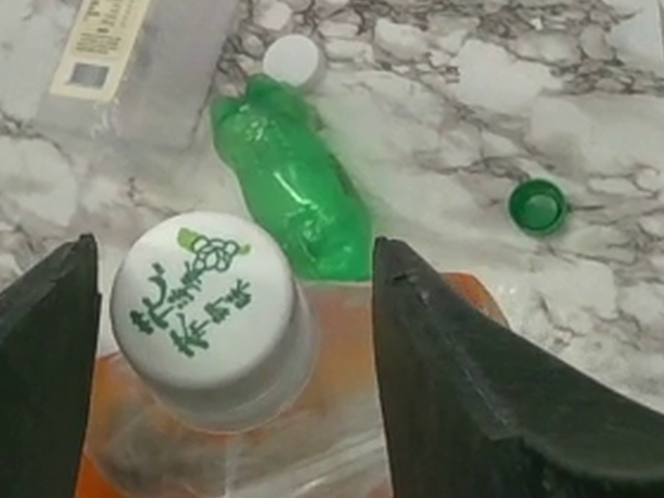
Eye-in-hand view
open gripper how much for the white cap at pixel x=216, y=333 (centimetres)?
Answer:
2.8 cm.
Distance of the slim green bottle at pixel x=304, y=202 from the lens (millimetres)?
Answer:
513 mm.
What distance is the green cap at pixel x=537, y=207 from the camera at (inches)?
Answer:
19.9 in.
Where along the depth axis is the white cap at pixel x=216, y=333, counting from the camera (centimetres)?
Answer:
14.2 cm.
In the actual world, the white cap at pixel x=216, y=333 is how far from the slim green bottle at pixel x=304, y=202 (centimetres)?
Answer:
37.3 cm.
